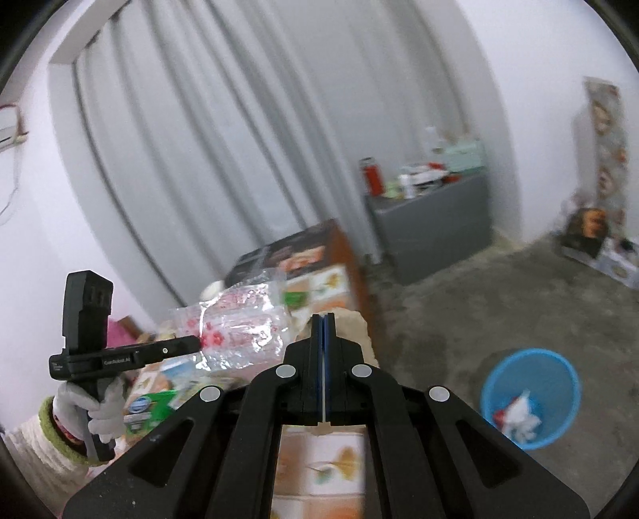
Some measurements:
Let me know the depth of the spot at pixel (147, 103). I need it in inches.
35.1

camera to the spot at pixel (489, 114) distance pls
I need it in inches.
30.2

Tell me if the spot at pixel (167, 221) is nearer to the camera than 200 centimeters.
Yep

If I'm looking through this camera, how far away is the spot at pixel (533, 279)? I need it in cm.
78.1

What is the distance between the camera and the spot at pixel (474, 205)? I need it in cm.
95.6

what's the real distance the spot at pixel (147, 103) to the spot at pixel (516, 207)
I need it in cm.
200.4

